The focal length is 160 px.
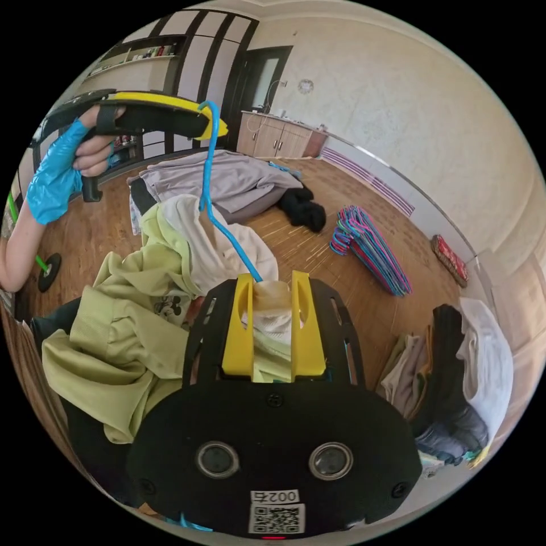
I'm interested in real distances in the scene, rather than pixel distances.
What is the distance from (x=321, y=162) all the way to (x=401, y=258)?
5.971 feet

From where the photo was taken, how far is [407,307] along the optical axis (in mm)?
629

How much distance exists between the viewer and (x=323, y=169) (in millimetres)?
1666

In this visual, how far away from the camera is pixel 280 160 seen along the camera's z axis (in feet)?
4.527

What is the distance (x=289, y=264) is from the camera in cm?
54.7

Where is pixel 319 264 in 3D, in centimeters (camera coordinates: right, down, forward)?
(17.4, -4.1, 59.7)

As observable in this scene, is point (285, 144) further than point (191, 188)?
Yes

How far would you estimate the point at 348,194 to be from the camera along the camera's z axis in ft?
4.307

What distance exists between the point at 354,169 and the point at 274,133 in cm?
131.5

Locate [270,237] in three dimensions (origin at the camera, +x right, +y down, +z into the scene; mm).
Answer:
(-17, -147, 606)

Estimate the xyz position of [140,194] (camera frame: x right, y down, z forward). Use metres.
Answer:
(-0.661, -0.396, 0.555)

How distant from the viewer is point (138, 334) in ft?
0.669

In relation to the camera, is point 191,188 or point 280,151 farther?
point 280,151

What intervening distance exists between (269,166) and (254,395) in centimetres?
119.1

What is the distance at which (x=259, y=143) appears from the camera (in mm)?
2086

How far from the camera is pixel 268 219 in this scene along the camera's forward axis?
26.41 inches

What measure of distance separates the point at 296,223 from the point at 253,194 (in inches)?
9.07

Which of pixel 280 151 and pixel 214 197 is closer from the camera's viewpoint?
pixel 214 197

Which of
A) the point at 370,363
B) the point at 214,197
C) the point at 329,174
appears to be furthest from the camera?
the point at 329,174

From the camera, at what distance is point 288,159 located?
4.975 feet

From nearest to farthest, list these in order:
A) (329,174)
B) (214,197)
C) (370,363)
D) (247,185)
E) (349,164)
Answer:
(370,363)
(214,197)
(247,185)
(329,174)
(349,164)

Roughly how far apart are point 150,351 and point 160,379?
2.40 inches

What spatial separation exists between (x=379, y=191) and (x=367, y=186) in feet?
0.617
